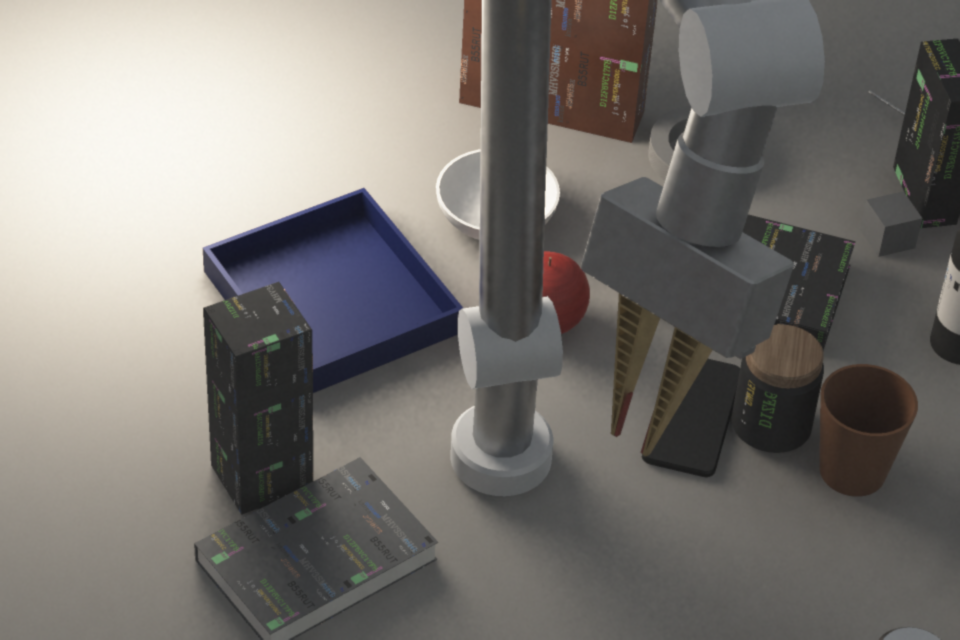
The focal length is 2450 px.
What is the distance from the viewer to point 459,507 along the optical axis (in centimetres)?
223.7

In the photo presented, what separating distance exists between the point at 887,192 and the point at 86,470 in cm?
89.1

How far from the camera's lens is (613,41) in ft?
8.237

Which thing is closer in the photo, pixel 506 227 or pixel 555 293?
pixel 506 227

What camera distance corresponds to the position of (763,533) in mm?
2231

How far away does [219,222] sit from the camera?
2.486 m

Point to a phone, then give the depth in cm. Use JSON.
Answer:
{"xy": [699, 423], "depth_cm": 231.1}

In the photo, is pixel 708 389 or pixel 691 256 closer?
pixel 691 256

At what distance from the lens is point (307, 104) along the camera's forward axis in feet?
8.594

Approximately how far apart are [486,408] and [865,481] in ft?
1.177

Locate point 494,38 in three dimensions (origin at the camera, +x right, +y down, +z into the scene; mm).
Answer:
(12, -225, 1953)

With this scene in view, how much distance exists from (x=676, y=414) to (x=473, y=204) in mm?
346

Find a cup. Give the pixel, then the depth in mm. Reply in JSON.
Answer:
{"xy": [863, 426], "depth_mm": 2289}

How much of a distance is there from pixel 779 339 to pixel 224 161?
643mm

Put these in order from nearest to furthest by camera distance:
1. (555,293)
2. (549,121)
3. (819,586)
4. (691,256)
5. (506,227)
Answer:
1. (691,256)
2. (506,227)
3. (819,586)
4. (555,293)
5. (549,121)

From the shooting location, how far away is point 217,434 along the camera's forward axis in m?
2.202

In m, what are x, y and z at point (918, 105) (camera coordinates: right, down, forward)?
(0.447, -0.219, 2.494)

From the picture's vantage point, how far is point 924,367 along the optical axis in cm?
238.7

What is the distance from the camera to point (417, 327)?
234.8cm
